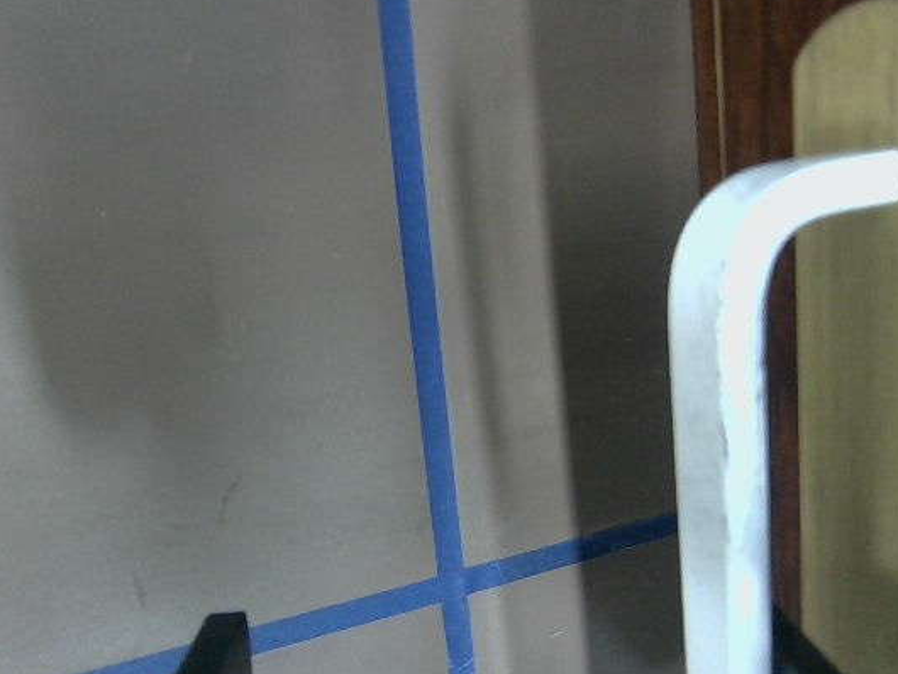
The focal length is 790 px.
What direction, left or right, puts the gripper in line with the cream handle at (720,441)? For the cream handle at (720,441), it's right.
